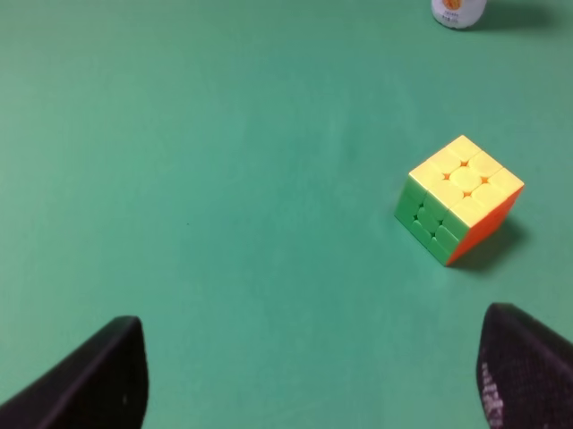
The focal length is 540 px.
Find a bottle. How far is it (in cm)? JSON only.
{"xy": [454, 13], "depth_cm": 45.8}
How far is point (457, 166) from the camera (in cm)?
33.5
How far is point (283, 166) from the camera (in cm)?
40.6
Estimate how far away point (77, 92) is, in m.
0.445
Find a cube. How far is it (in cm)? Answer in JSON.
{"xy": [460, 194], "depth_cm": 32.6}
